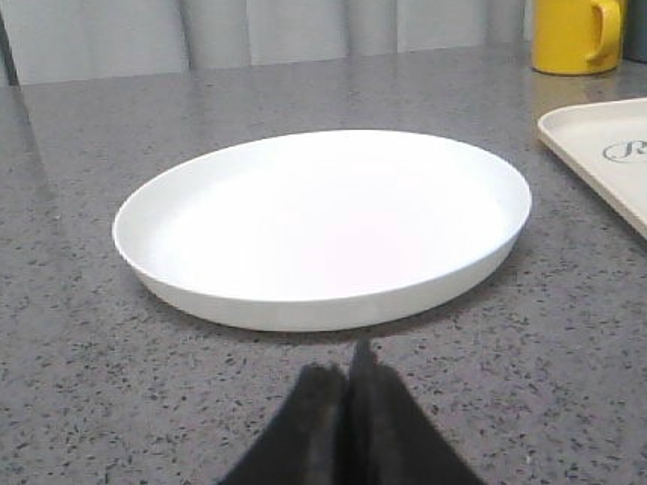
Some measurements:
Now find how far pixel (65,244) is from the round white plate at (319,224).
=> Roughly 12cm in a straight line.
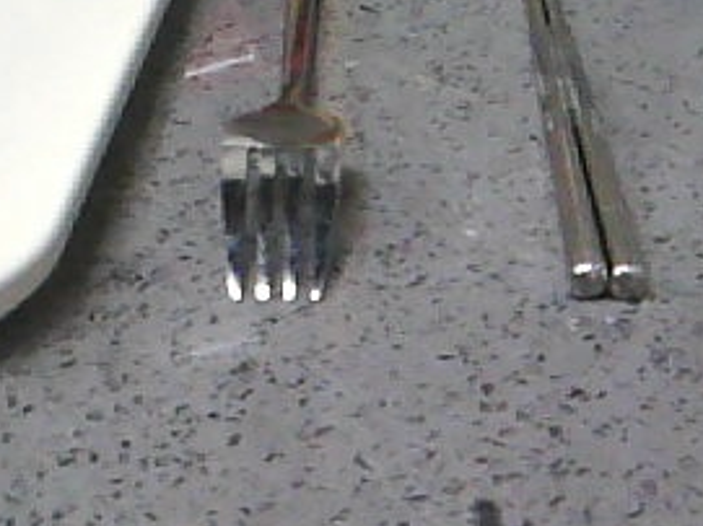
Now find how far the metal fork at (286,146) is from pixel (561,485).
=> Roughly 9cm in a straight line.
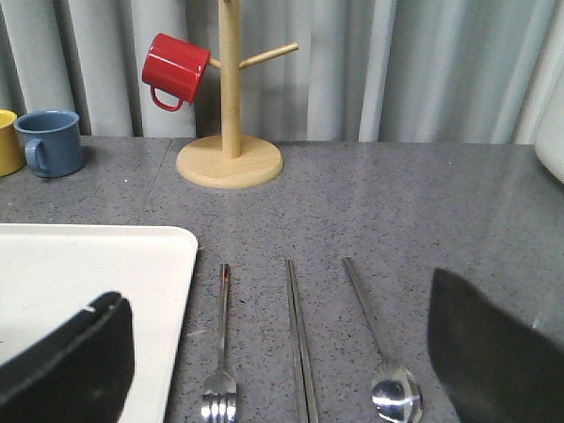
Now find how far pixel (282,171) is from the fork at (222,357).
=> Roughly 32cm in a straight line.
